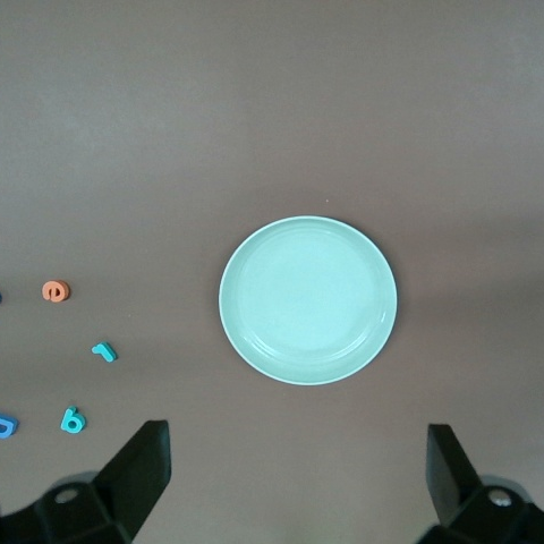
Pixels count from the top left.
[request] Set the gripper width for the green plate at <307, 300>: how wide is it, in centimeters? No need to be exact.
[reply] 20 cm
